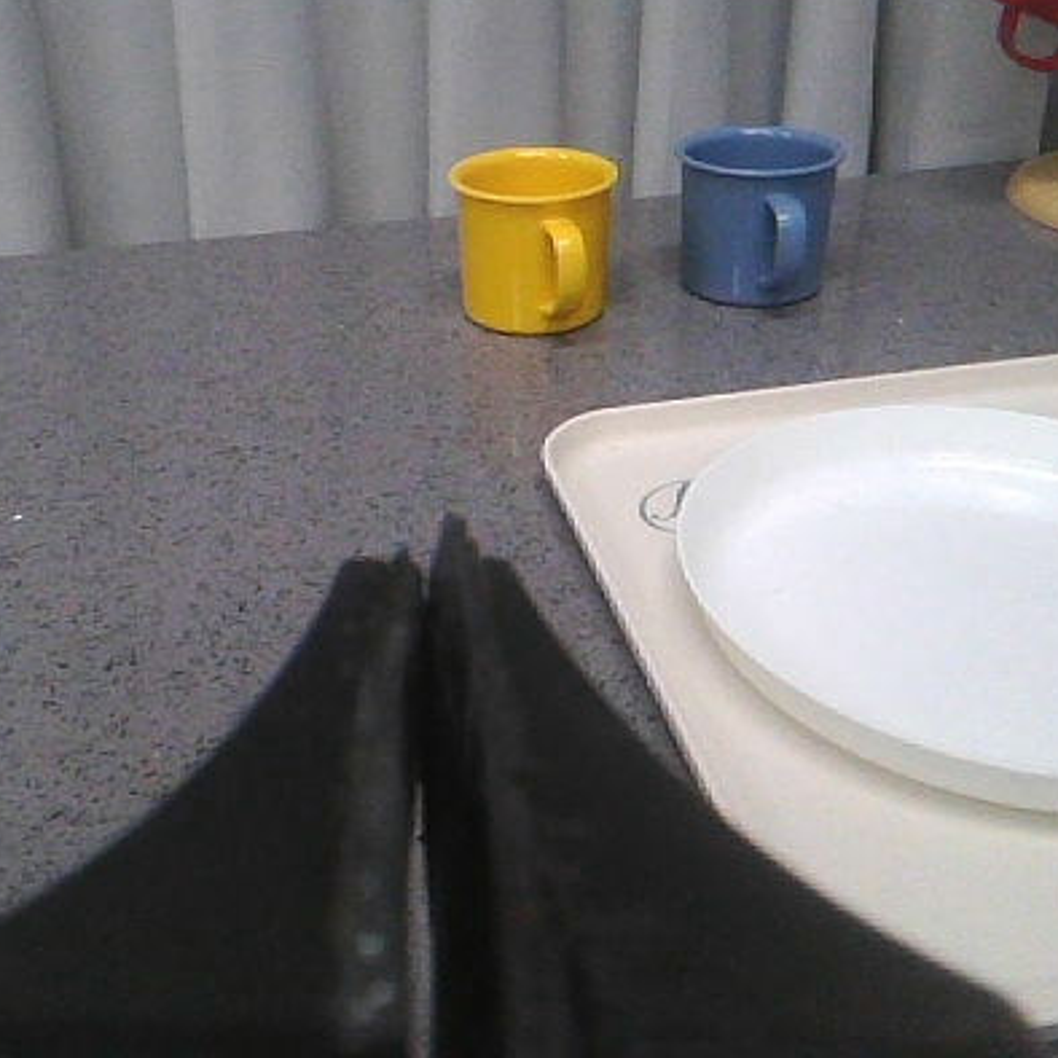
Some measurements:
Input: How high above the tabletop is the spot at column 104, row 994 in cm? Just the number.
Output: 19.4
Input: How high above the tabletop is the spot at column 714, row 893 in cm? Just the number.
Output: 18.8
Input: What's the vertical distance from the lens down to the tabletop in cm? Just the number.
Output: 24.0
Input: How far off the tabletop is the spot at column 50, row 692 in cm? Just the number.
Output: 0.0
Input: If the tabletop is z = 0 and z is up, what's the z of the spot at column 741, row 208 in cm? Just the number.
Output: 4.8
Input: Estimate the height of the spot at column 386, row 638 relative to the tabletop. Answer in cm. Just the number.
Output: 18.0
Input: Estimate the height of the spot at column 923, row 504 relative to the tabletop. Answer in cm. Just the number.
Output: 0.0
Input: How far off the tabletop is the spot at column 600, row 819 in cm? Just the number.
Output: 18.6
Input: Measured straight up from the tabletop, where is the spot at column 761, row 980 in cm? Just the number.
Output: 19.0
